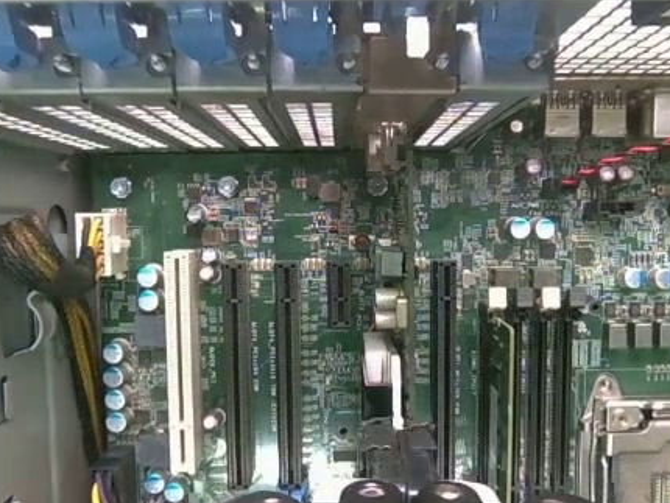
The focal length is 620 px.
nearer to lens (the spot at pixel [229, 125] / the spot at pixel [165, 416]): The spot at pixel [229, 125].
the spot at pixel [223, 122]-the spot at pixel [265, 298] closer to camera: The spot at pixel [223, 122].
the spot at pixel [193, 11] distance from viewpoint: 4.6 inches.
